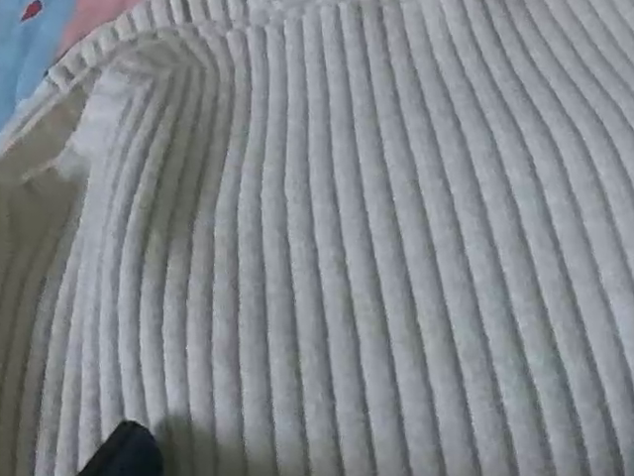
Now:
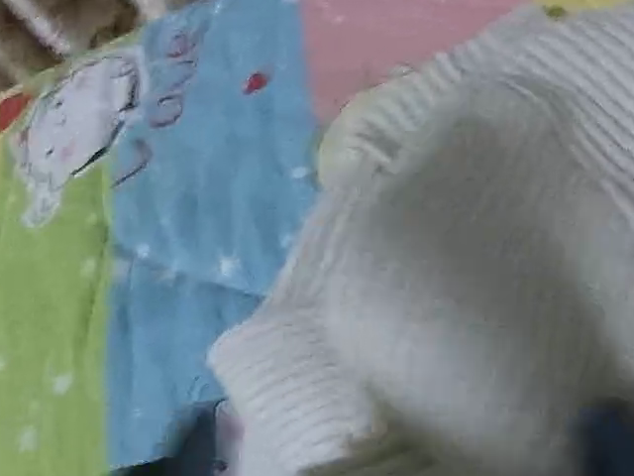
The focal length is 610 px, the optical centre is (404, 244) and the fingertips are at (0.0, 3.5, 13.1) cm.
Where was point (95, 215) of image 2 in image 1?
out of view
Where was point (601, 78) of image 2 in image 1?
[311, 14]
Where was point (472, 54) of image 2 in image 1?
out of view
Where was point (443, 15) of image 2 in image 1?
out of view
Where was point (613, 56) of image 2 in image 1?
out of view
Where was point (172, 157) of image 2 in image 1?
out of view
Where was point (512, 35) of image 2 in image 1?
out of view
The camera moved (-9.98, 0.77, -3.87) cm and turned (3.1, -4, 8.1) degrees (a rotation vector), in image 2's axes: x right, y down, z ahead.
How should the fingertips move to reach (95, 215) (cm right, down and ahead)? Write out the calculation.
Same point in image 1: out of view, so can't triangulate
Depth ≈ 28.1 cm
Right of the camera ≈ -15.7 cm
Down from the camera ≈ -1.5 cm
From the fingertips = (right, down, depth) − fingertips = (-15.7, -1.5, 28.1) − (0.0, 3.5, 13.1) = (-15.7, -5.0, 15.0) cm
Would closing now pinch that exact spot? no
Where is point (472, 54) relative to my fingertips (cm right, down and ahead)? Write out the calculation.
Same point in image 1: out of view, so can't triangulate
Depth ≈ 24.9 cm
Right of the camera ≈ 2.9 cm
Down from the camera ≈ -8.1 cm
From the fingertips = (right, down, depth) − fingertips = (2.9, -8.1, 24.9) − (0.0, 3.5, 13.1) = (2.9, -11.6, 11.8) cm
Would closing now pinch that exact spot? no
